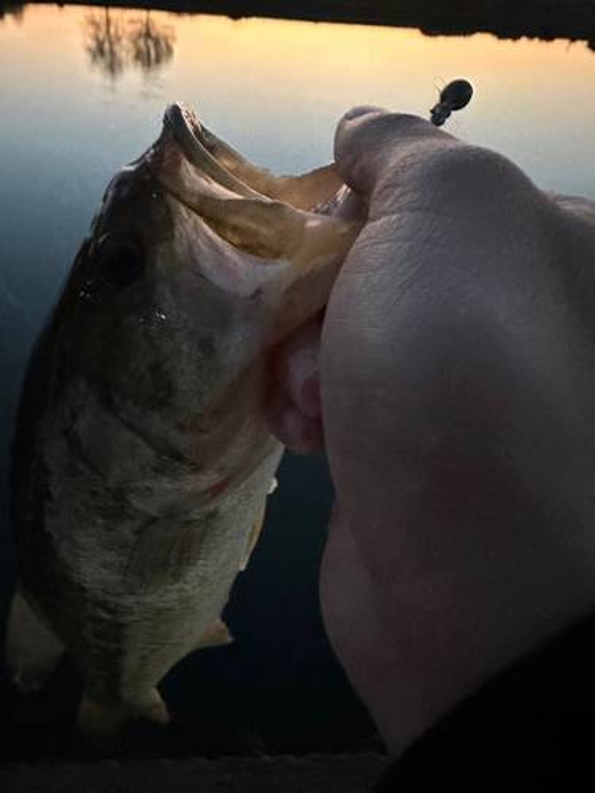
need width of the fish at (159, 413)
Answer:
9 centimeters.
Give me the depth of the fishing lure at (451, 100).
Answer:
25 centimeters.
